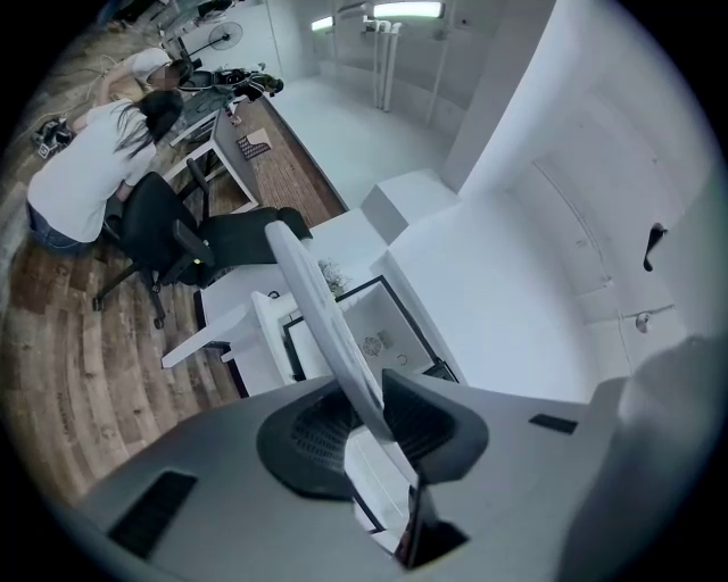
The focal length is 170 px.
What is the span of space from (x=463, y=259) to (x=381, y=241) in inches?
22.51

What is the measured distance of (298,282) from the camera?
7.7 centimetres

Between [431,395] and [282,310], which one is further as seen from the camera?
[282,310]

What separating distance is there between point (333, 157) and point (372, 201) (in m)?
0.919

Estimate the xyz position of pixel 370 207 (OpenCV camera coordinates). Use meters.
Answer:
(0.037, -0.553, 1.112)

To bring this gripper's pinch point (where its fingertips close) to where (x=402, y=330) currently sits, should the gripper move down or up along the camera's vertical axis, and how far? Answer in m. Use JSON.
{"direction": "down", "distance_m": 0.115}

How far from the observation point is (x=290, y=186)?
4.891ft

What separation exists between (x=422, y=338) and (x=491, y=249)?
3.413 feet

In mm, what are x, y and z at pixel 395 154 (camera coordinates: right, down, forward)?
(319, -1408, 1518)

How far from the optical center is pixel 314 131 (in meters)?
1.643

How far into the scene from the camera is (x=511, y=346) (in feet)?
2.994

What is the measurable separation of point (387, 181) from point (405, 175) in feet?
0.530

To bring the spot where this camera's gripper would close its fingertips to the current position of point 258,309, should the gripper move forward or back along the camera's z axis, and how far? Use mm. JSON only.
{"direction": "forward", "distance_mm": 447}

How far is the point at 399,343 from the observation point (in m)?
0.738

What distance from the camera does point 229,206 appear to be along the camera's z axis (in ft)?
4.642

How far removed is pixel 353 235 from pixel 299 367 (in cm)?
84.2

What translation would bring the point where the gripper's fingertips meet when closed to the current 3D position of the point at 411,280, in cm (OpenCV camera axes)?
(27.4, -10.1, 91.0)

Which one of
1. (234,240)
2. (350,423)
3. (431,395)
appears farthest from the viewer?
(234,240)

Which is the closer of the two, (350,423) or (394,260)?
(350,423)

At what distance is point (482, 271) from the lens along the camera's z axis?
1049 millimetres

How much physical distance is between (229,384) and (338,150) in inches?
90.44

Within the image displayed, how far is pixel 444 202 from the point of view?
1027 mm

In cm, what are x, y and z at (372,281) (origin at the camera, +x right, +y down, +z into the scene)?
(3.0, -2.6, 66.7)

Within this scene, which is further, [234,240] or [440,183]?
[440,183]

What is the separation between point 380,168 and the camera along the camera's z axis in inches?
56.56

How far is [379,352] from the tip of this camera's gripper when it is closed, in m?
0.667

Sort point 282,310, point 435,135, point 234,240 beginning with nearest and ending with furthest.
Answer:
point 282,310 < point 234,240 < point 435,135
